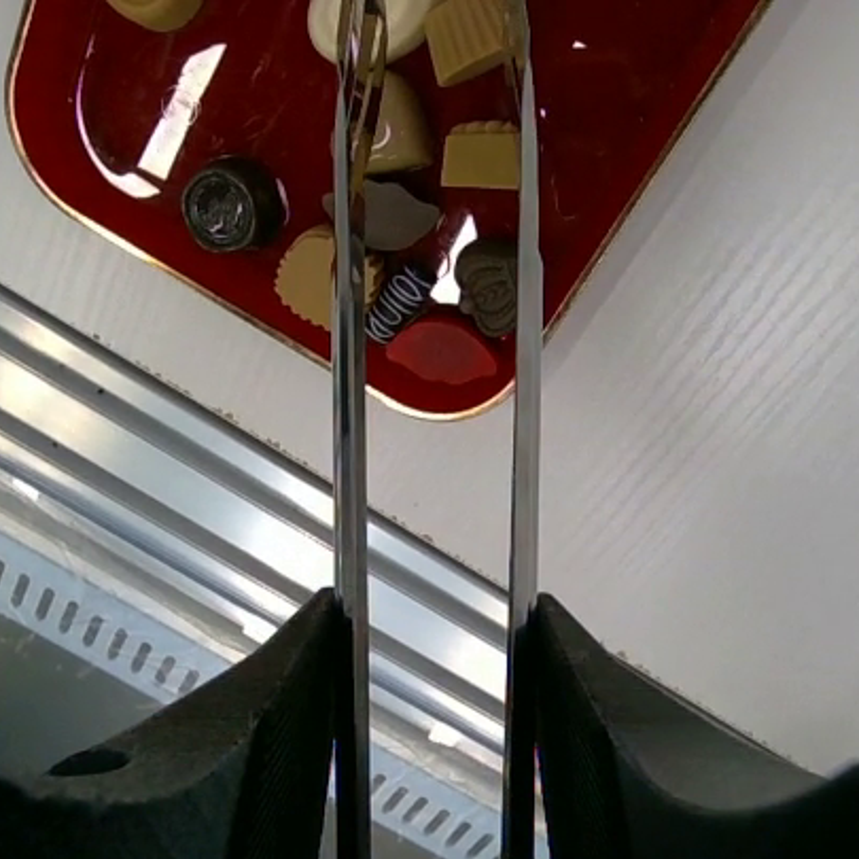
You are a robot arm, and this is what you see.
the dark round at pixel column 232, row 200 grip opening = 0.028 m
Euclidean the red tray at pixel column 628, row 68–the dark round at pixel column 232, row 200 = 0.116 m
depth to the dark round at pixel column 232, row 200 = 0.238 m
